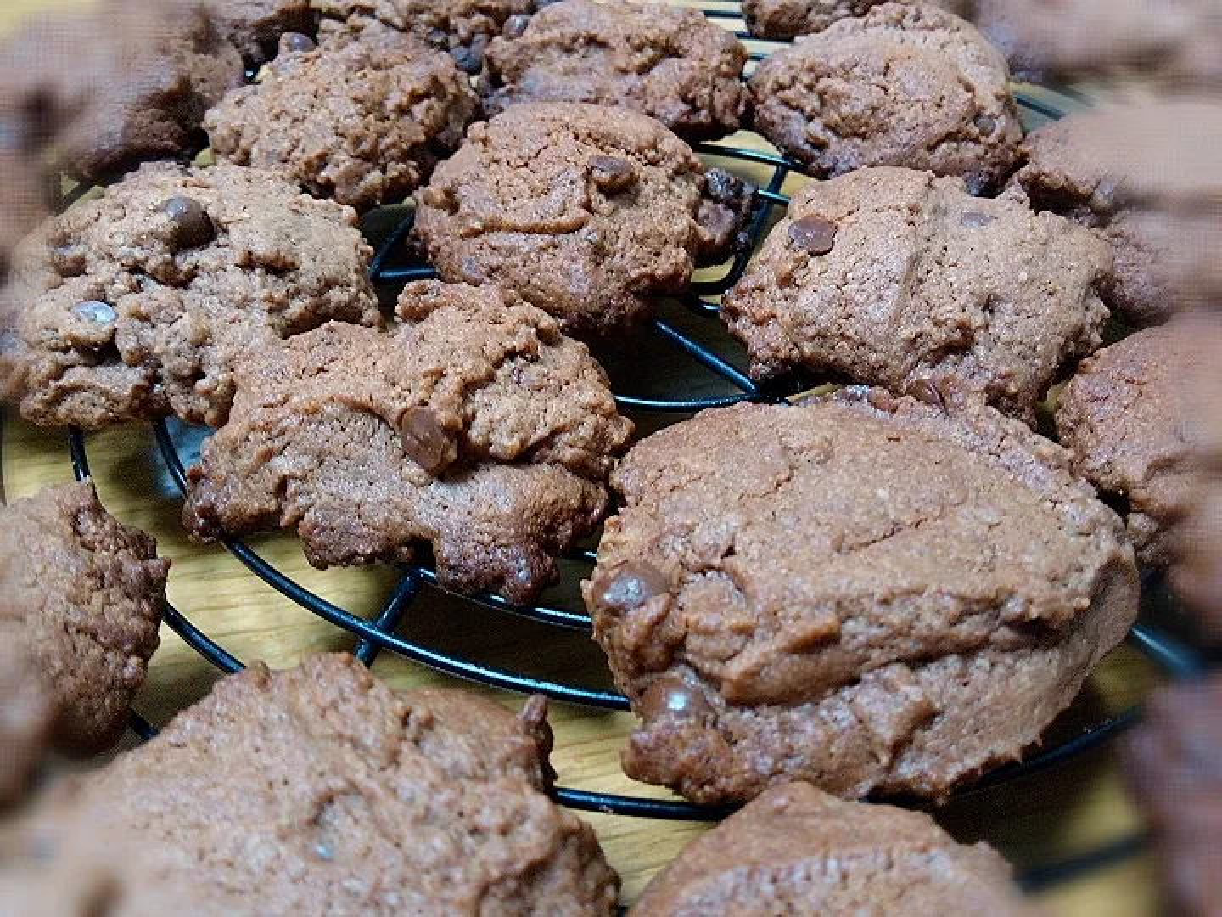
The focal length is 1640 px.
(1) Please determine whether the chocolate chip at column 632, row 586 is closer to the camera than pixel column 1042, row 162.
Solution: yes
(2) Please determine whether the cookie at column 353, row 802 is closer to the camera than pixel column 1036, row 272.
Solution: yes
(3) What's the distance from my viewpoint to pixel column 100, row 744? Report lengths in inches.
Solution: 8 in.
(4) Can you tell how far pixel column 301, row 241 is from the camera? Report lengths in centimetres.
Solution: 24 cm or so.
